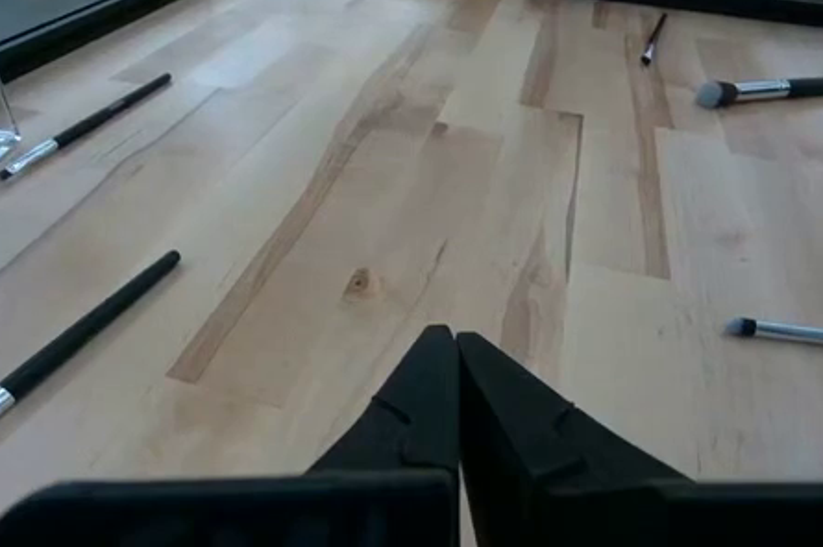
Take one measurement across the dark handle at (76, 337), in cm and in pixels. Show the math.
Physical size: about 7.9 cm
Edge pixels: (8, 391), (178, 257)
Size in pixels = sqrt((178 - 8)^2 + (391 - 257)^2) = 216 px
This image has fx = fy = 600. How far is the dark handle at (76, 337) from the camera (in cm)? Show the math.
Depth = focal length * physical size / size in pixels = 600 * 7.9 / 216 = 21.9 cm
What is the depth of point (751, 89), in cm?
40.7
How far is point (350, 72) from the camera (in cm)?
41.9
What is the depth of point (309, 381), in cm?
20.7
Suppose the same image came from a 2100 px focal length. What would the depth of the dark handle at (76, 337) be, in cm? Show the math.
Depth = focal length * physical size / size in pixels = 2100 * 7.9 / 216 = 76.8 cm
